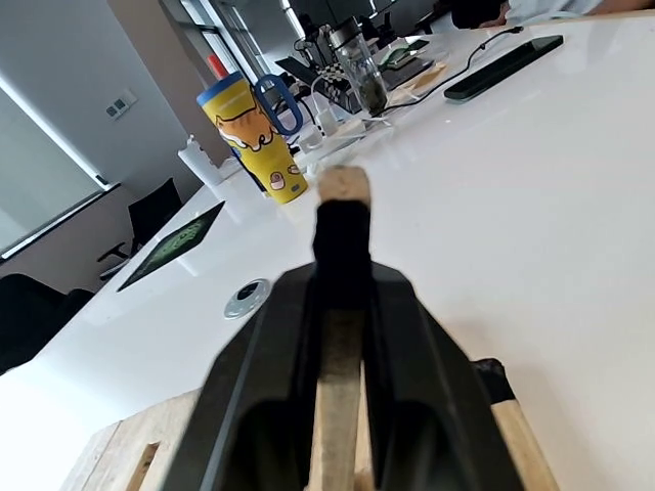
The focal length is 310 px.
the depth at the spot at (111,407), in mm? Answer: That's 325mm.
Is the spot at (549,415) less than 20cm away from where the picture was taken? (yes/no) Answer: Yes
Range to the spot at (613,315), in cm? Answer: I'd say 14.4cm.
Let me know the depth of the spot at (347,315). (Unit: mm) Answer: The camera is 83mm from the spot at (347,315).
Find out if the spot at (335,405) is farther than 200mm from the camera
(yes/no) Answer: No
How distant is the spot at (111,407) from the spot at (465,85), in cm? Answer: 63.1cm
